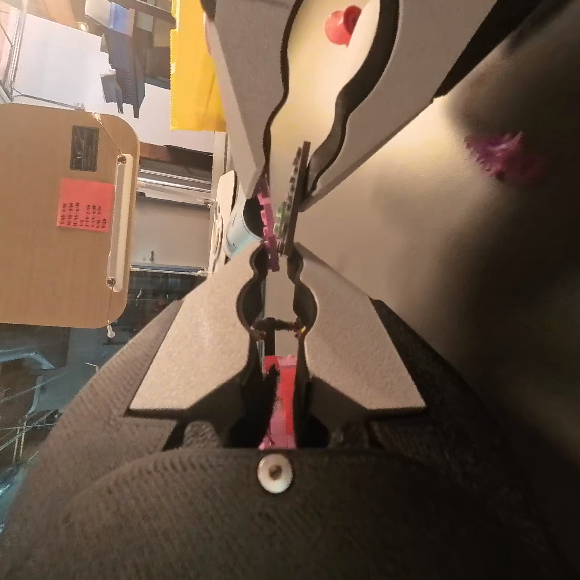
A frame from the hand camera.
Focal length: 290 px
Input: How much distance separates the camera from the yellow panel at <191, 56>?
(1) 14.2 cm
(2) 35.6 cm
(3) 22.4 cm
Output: (2)
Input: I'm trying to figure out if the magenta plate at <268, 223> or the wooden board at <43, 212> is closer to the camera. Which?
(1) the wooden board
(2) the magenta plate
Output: (2)
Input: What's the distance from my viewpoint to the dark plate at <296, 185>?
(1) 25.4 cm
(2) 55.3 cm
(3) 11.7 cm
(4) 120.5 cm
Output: (3)
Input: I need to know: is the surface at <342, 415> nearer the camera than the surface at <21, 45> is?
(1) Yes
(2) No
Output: (1)
